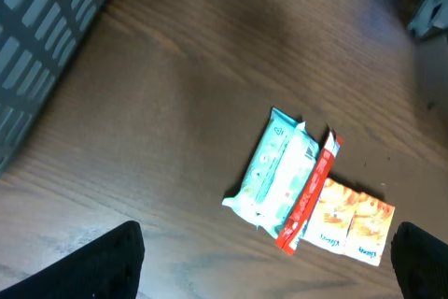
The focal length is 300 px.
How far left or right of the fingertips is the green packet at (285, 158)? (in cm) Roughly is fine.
2 centimetres right.
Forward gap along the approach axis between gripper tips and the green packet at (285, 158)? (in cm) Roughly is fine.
22 centimetres.
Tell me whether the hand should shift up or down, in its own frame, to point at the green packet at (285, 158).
Down.
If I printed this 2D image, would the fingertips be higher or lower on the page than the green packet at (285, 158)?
Lower.
